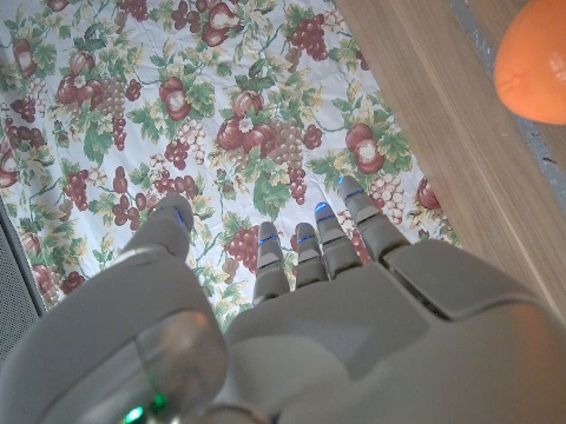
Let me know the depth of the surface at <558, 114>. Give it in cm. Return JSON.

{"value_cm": 14.2}

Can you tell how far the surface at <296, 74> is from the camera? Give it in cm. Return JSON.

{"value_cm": 55.3}

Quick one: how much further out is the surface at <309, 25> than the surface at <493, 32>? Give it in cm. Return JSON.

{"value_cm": 32.5}

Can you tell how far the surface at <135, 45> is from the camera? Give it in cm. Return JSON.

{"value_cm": 63.3}

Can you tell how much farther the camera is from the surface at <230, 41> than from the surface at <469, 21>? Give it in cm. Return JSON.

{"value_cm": 33.7}

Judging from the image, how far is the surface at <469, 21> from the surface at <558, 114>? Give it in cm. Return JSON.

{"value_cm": 16.2}

